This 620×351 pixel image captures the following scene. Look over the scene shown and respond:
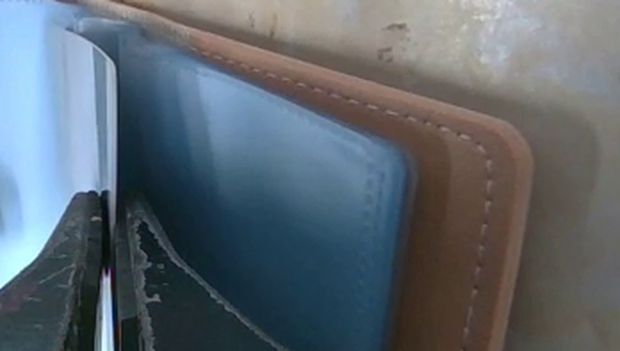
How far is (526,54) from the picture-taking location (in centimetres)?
9.6

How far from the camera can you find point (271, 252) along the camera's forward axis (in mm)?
125

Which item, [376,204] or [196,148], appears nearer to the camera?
[376,204]

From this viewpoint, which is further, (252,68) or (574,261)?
(252,68)

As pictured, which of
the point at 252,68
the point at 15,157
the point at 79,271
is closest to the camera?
the point at 79,271

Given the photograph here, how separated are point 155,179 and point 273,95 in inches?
1.47

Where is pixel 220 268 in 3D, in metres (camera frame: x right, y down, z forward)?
(-0.016, 0.016, 0.136)

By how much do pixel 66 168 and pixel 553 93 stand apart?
107 millimetres

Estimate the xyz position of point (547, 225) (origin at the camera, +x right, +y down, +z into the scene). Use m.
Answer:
(0.027, 0.006, 0.101)

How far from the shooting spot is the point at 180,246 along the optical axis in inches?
5.65

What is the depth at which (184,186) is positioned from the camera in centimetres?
13.9

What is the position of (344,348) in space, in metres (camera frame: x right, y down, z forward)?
(0.004, 0.025, 0.117)

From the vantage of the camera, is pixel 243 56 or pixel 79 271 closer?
pixel 79 271

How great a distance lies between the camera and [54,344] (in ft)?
0.248

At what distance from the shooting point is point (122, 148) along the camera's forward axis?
0.499ft

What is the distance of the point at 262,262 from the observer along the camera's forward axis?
12.7cm

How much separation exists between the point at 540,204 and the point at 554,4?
0.024 meters

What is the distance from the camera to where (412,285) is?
11.3 cm

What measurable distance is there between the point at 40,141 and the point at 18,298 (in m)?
0.086

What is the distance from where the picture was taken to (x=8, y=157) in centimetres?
17.0

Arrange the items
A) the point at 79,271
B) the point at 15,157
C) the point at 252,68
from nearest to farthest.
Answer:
1. the point at 79,271
2. the point at 252,68
3. the point at 15,157

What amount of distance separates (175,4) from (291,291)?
0.054 metres
